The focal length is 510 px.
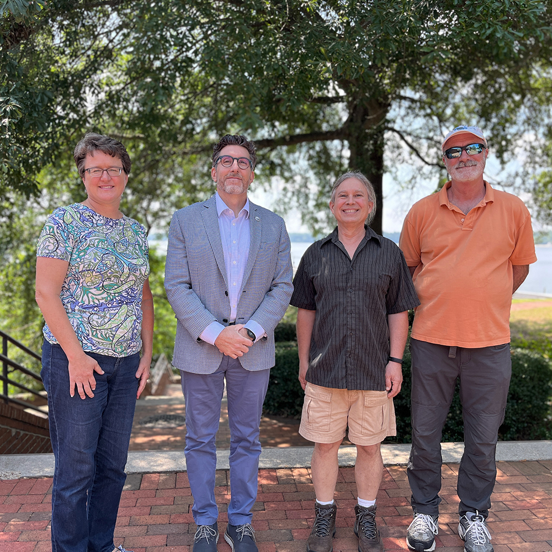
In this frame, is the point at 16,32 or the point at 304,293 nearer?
the point at 304,293

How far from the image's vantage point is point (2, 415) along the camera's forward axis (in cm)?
518

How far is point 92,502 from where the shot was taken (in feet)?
8.43

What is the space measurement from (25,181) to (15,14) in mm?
2588

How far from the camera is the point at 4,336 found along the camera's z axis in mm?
5535

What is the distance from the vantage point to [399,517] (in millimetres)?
3156

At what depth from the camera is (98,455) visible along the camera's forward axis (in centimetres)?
254

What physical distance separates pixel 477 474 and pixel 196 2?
14.3ft

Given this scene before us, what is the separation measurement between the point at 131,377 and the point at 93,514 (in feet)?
2.34

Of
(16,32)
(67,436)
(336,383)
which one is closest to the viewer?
(67,436)

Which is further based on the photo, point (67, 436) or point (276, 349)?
point (276, 349)

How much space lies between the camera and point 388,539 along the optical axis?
292cm

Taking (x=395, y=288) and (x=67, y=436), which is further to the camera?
(x=395, y=288)

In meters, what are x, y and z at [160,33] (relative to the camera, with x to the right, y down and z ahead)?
(-1.01, -2.13, 4.52)

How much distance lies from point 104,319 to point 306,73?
3118 millimetres

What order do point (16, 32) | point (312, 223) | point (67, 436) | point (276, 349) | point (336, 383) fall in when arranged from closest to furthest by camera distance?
point (67, 436) < point (336, 383) < point (16, 32) < point (276, 349) < point (312, 223)

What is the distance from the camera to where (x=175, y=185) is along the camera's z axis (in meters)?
8.75

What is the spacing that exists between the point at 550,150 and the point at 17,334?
35.3 ft

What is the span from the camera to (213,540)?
273 centimetres

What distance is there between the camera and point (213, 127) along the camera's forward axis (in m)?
7.82

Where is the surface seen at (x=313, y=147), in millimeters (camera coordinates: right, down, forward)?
(650, -2238, 8969)

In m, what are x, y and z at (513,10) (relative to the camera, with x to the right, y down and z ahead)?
(1.82, -2.03, 3.94)

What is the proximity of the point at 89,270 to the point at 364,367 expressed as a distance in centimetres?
147
